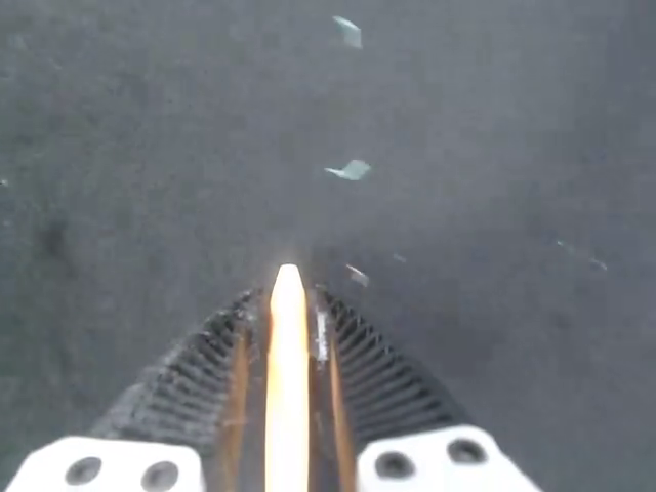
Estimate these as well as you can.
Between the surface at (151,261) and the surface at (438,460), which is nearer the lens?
surface at (438,460)

